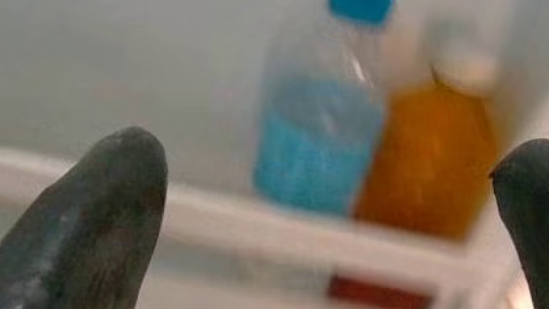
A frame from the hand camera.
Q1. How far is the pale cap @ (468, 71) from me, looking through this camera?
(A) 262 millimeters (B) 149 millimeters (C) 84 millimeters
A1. (A) 262 millimeters

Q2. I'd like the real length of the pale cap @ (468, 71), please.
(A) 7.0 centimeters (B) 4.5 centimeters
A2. (B) 4.5 centimeters

